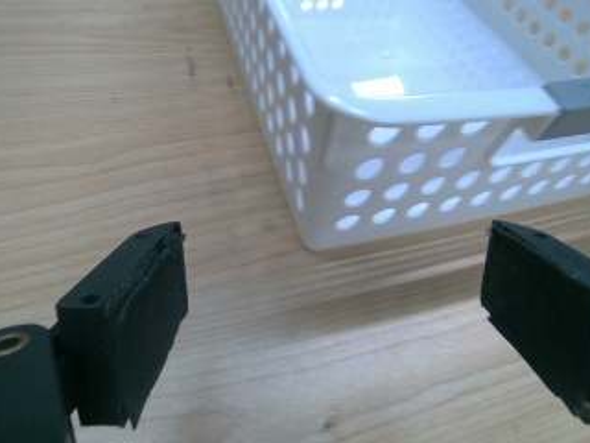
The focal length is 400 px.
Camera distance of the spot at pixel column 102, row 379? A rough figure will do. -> About 6 cm
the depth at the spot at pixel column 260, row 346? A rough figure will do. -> About 14 cm
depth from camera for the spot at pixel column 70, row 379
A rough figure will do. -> About 6 cm
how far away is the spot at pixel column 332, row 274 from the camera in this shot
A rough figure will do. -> About 16 cm
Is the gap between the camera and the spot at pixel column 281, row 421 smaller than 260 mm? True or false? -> True
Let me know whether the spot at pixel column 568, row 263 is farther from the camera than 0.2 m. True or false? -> False
